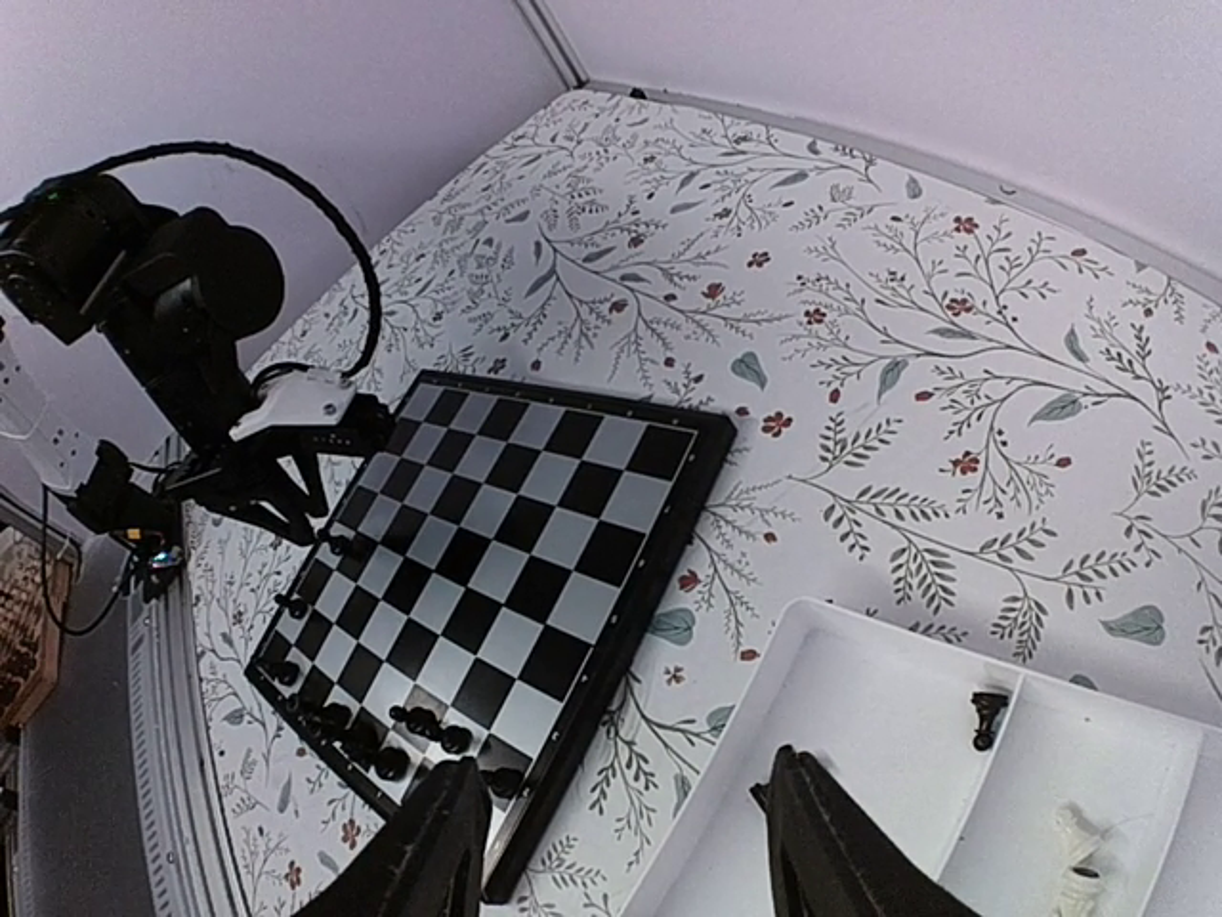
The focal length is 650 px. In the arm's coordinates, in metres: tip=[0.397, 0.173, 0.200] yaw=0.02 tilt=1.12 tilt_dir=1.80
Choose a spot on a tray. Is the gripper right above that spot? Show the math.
Tray: pixel (898, 765)
Going straight down, the gripper lands at: (810, 825)
Gap right in the picture: about 0.040 m
Gap up in the picture: about 0.019 m
Picture right, in the arm's axes = (cos(yaw), sin(yaw)) = (cos(0.02), sin(0.02)) = (1.000, 0.020)
Picture up, in the arm's axes = (-sin(yaw), cos(yaw)) = (-0.020, 1.000)
Move = gap right * picture right + gap up * picture up = 0.040 * (1.000, 0.020) + 0.019 * (-0.020, 1.000) = (0.040, 0.020) m
New position = tip + move = (0.397, 0.173) + (0.040, 0.020) = (0.437, 0.193) m
Length of the move = sqrt(0.040^2 + 0.020^2) = 0.045 m
Lined up (within 0.02 m)? 0.045 >= 0.02, so no
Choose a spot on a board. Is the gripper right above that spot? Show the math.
Board: pixel (516, 554)
Going straight down, the gripper lands at: (810, 825)
Gap right in the picture: about -0.141 m
Gap up in the picture: about 0.159 m
Picture right, in the arm's axes = (cos(yaw), sin(yaw)) = (cos(0.02), sin(0.02)) = (1.000, 0.020)
Picture up, in the arm's axes = (-sin(yaw), cos(yaw)) = (-0.020, 1.000)
Move = gap right * picture right + gap up * picture up = -0.141 * (1.000, 0.020) + 0.159 * (-0.020, 1.000) = (-0.144, 0.156) m
New position = tip + move = (0.397, 0.173) + (-0.144, 0.156) = (0.253, 0.329) m
Length of the move = sqrt((-0.144)^2 + 0.156^2) = 0.212 m
Lined up (within 0.02 m)? 0.212 >= 0.02, so no
